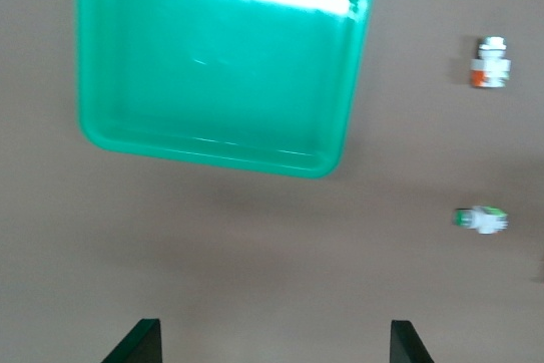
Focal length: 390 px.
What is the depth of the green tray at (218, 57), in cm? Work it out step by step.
Actual span ≈ 33.6 cm
Edge pixels: (75, 31), (358, 70)
Span in pixels = √((358 - 75)² + (70 - 31)²) = 286 px
Depth = focal length · actual span / span in pixels = 390 · 33.6 / 286 = 45.8 cm
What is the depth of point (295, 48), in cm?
49.5
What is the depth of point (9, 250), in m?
0.560
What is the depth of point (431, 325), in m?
0.656
